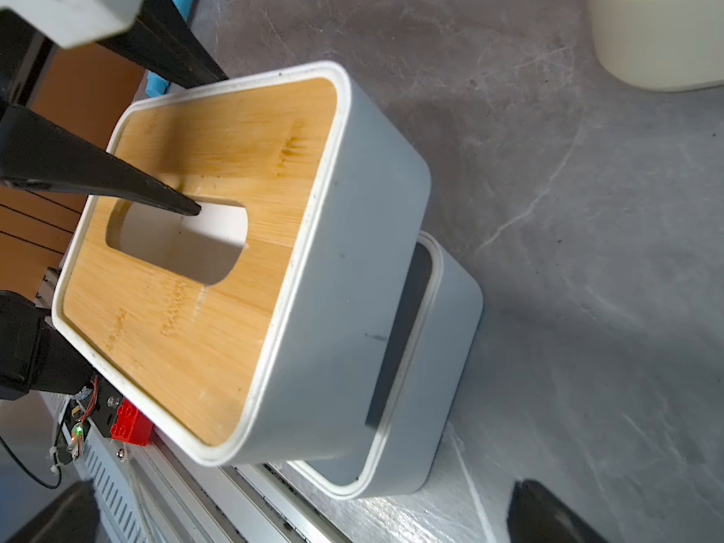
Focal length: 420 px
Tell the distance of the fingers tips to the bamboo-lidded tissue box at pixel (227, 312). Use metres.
0.064m
